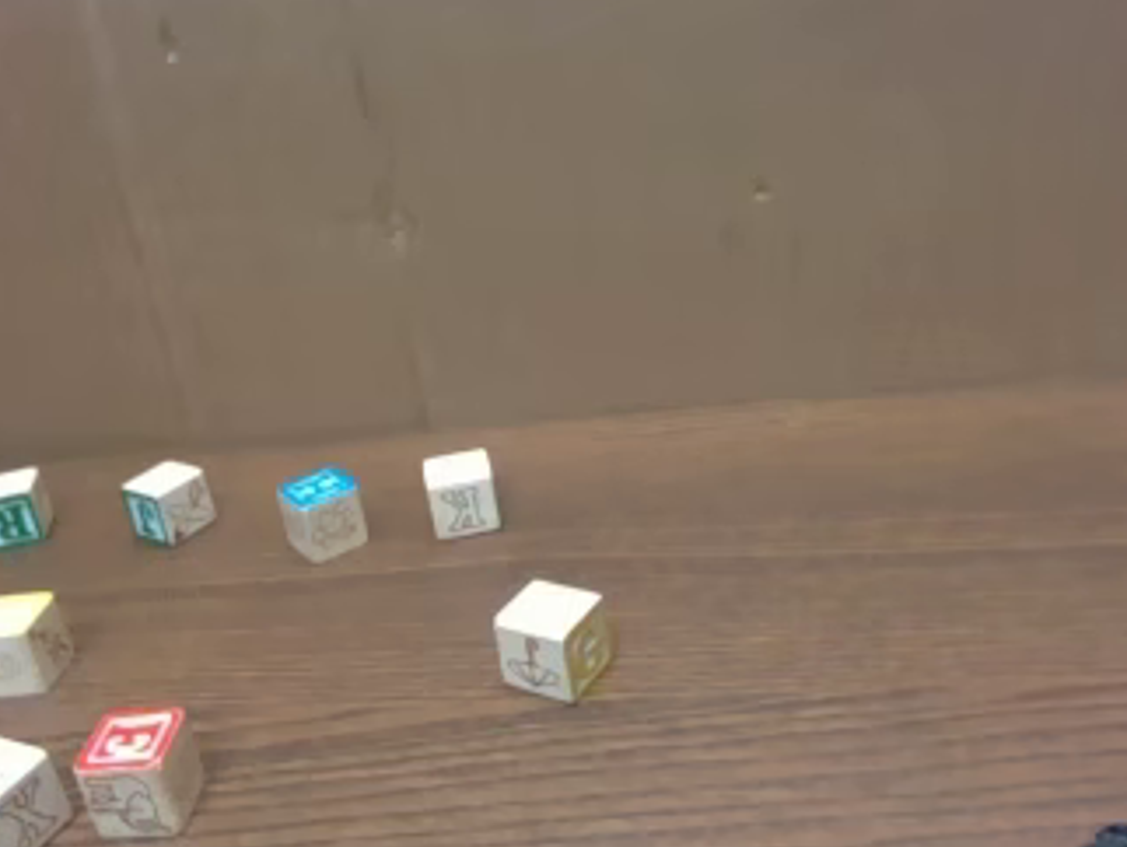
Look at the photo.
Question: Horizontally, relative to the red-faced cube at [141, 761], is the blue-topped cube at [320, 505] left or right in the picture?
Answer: right

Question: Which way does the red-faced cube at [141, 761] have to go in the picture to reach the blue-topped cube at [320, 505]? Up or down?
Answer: up

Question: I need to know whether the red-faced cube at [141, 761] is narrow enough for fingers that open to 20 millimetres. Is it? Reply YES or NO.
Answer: NO

